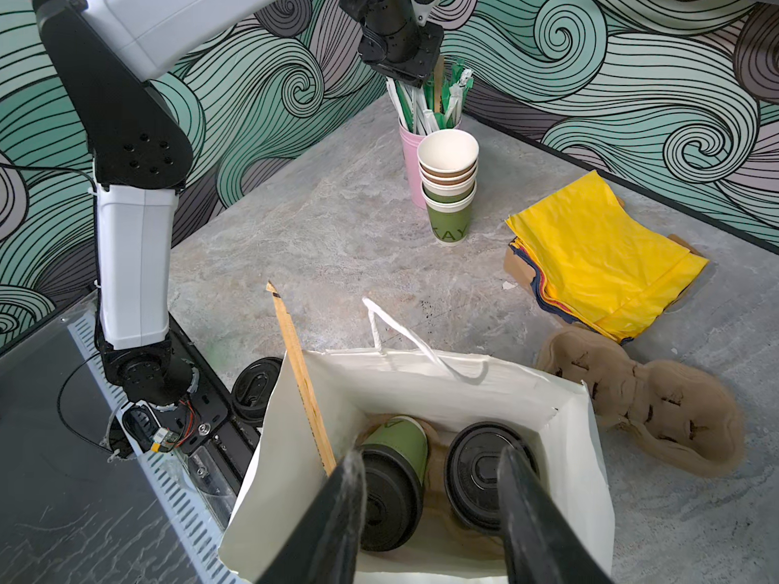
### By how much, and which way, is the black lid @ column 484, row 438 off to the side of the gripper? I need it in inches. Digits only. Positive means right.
2.3

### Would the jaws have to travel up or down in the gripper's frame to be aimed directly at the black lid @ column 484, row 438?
down

